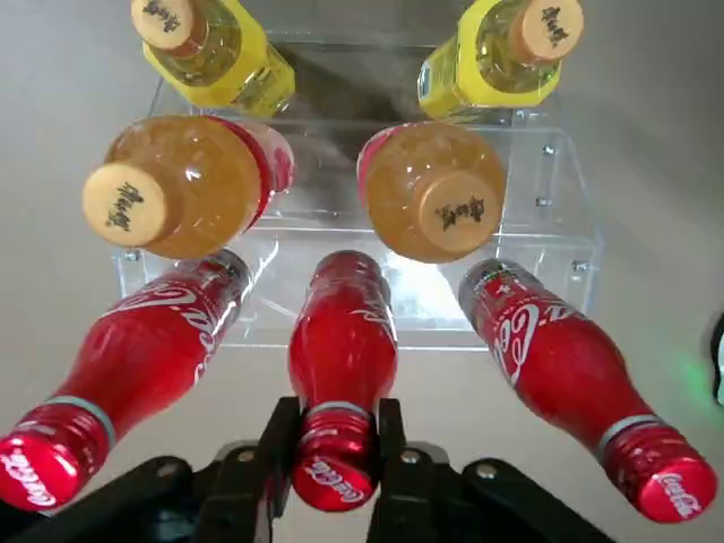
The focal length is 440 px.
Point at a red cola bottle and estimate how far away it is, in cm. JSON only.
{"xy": [559, 361], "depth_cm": 18.9}
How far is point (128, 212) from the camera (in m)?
0.148
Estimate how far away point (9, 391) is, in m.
0.498
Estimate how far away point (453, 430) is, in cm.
52.7
